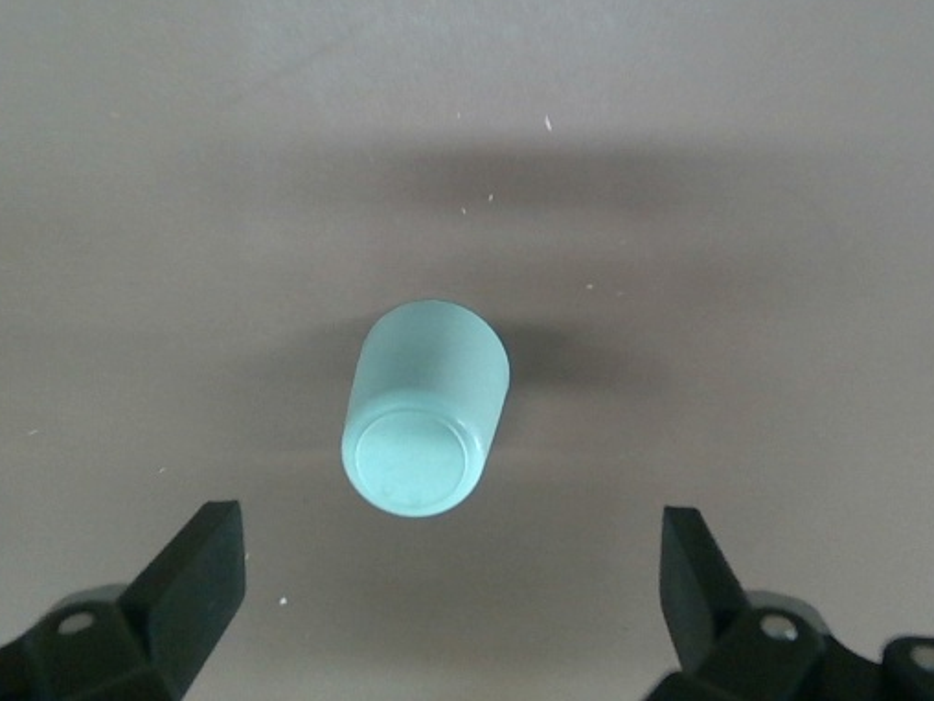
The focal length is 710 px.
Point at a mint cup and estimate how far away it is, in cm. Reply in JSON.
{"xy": [431, 387], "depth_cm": 28.0}
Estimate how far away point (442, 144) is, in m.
0.325
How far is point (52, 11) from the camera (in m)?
0.311
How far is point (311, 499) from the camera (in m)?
0.379
